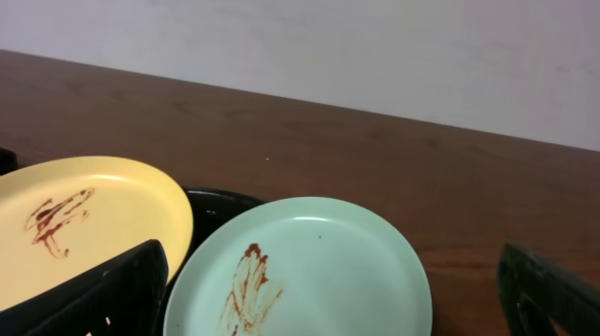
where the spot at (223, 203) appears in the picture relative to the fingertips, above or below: Above.
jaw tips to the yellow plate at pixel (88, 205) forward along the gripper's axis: 174 mm.
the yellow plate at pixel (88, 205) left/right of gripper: Left.
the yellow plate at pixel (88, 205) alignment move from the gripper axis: Left: 214 mm; down: 97 mm.
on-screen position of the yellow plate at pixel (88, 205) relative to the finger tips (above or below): Above.
